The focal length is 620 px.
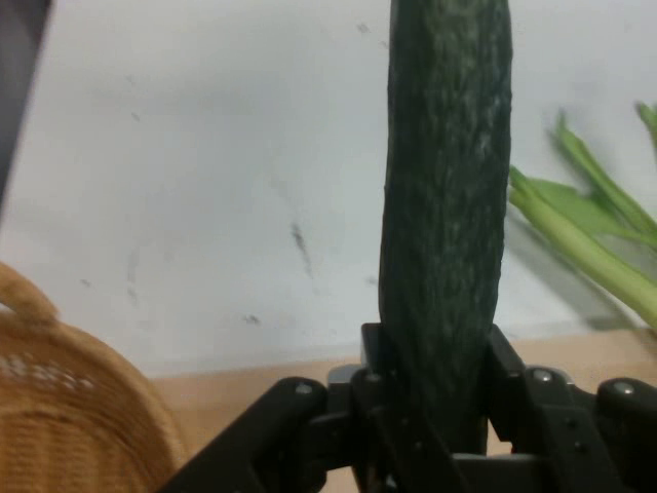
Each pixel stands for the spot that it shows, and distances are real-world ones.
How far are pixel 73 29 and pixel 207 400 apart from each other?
0.329 m

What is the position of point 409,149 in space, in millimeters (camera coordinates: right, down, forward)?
(19, -23, 147)

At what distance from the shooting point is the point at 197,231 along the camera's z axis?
17.27 inches

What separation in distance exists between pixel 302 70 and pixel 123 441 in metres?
0.290

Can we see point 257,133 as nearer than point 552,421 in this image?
No

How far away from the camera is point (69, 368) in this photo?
349 millimetres

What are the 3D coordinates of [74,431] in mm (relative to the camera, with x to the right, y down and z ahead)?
(-151, 110, 371)

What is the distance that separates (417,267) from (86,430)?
11.59 inches

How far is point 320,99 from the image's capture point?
467 millimetres

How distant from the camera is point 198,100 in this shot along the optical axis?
47.5cm

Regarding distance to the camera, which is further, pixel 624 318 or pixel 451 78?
pixel 624 318

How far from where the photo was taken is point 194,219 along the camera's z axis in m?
0.442

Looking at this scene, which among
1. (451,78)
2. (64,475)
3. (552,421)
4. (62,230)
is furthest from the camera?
(62,230)

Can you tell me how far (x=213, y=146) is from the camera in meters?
0.461

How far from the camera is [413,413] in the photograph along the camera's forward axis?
115 millimetres

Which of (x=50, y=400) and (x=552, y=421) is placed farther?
(x=50, y=400)

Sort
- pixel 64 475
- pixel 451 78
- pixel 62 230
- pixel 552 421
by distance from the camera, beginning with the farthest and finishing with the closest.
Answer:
pixel 62 230, pixel 64 475, pixel 451 78, pixel 552 421

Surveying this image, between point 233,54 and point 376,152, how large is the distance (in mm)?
141

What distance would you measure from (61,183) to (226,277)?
14.9 centimetres

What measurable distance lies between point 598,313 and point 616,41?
0.206 m

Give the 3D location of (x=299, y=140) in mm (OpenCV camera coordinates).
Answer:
(-22, -78, 457)

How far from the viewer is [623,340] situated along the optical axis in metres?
0.380

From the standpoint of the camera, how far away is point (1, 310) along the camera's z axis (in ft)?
1.065
